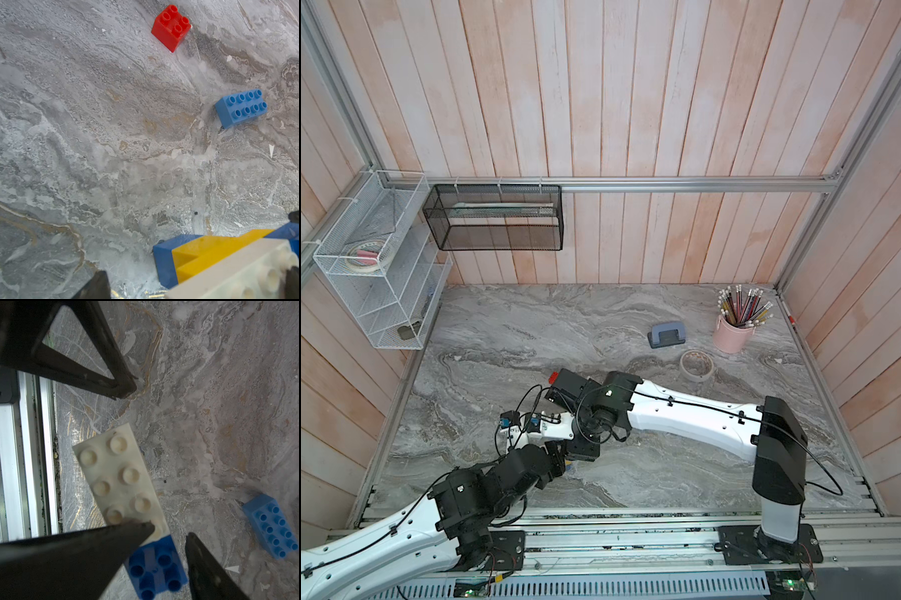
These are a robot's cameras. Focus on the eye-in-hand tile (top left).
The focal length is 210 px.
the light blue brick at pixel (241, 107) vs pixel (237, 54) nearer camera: the light blue brick at pixel (241, 107)
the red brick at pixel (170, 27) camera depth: 23 centimetres
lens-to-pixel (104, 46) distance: 22 centimetres
